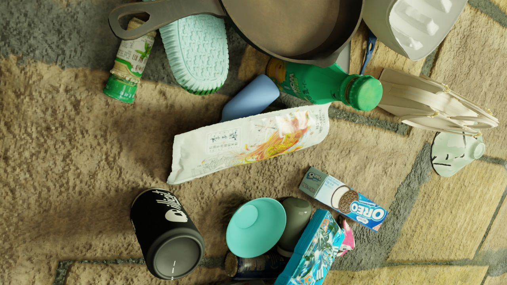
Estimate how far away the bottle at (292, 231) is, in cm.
71.4
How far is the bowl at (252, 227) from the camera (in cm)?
67.1
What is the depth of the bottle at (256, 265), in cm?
71.5
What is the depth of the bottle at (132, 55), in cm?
48.9
